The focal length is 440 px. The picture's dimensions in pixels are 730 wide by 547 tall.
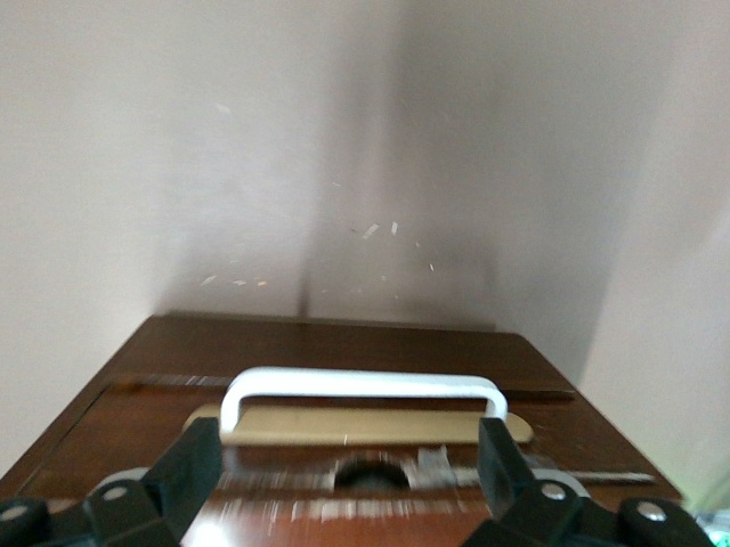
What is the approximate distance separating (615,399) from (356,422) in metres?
0.349

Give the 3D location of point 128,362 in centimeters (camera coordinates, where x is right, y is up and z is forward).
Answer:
(-16.4, -5.8, 30.0)

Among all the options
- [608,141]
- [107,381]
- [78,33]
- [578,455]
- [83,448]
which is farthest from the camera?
[608,141]

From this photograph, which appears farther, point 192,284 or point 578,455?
point 192,284

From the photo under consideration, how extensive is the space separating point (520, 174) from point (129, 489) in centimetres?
36.1

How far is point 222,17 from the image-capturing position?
1.039 ft

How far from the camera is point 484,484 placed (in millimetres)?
147

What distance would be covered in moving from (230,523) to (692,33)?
0.483 metres

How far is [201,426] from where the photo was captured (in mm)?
144

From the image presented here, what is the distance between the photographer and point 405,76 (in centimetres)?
34.5

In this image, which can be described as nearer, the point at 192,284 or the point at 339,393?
the point at 339,393

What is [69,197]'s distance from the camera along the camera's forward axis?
1.118 ft

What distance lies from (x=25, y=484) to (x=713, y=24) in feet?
1.826

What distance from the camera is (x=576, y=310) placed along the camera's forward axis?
42.9 cm

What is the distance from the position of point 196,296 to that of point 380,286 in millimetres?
159

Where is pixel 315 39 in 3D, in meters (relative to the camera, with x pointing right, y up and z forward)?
(-0.040, 0.179, 0.328)

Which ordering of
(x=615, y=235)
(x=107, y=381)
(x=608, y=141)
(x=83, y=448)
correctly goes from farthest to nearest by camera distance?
(x=615, y=235)
(x=608, y=141)
(x=107, y=381)
(x=83, y=448)

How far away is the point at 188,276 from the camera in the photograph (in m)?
0.372

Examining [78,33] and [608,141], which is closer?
[78,33]

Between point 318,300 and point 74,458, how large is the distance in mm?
215

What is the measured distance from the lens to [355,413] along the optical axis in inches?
10.24

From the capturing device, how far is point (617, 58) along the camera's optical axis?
0.361m

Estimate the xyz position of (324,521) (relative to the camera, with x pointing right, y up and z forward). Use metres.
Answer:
(-0.021, -0.114, 0.205)
